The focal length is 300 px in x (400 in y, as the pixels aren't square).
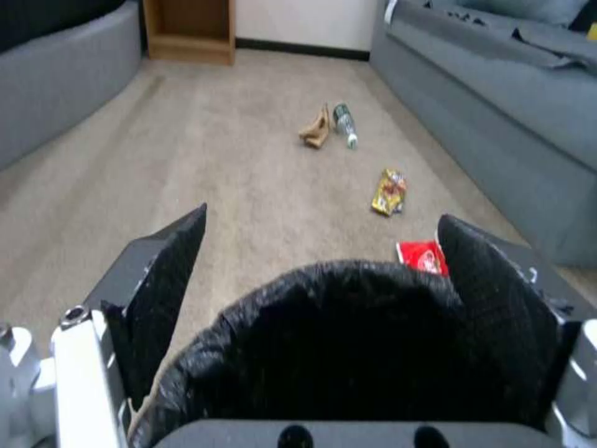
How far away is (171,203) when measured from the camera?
0.703m

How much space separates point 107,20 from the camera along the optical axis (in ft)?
3.518

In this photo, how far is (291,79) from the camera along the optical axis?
4.852 ft

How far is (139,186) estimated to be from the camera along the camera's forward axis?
73.6cm

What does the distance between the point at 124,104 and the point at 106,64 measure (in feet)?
0.359

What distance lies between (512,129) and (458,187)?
0.178 m

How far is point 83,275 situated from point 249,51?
1.472 metres

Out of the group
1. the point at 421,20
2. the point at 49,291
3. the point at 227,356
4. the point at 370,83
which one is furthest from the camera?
the point at 370,83

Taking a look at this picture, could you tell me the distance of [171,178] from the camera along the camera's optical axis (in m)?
0.773

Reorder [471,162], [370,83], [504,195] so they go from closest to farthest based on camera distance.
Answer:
[504,195]
[471,162]
[370,83]

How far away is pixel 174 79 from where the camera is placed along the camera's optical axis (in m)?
1.301

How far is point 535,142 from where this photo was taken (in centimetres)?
71.7

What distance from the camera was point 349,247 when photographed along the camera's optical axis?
2.175 ft

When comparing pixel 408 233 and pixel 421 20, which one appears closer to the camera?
pixel 408 233

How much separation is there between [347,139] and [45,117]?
878 millimetres

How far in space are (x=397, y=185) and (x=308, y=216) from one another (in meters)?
0.284

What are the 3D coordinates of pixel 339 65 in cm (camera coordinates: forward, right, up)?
(175.1, 23.7, 68.1)

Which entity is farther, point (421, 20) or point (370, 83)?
point (370, 83)

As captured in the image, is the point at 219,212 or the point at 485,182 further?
the point at 485,182

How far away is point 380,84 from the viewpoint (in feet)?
5.184

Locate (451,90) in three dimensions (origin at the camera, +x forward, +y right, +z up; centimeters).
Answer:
(102.8, 52.3, 33.8)

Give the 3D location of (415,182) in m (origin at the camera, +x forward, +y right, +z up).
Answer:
(0.901, 0.350, 0.091)

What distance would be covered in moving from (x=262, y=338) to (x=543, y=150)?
31.93 inches
